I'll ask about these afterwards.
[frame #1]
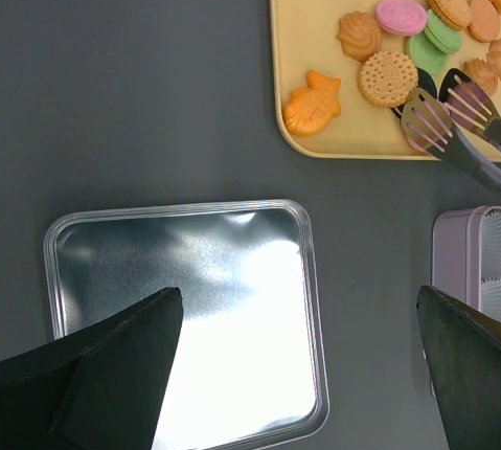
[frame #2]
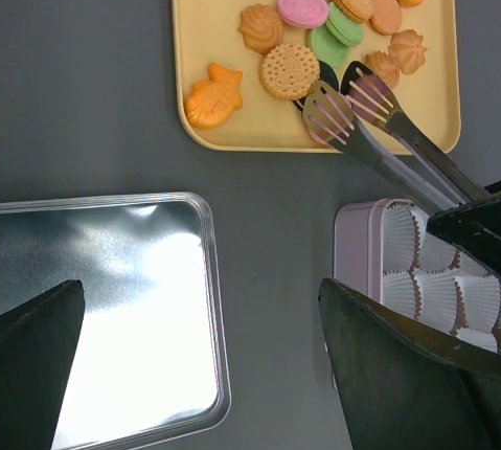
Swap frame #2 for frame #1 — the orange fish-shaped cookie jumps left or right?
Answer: right
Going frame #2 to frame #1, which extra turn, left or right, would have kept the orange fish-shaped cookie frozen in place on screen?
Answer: right
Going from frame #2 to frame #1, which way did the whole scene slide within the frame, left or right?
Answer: right
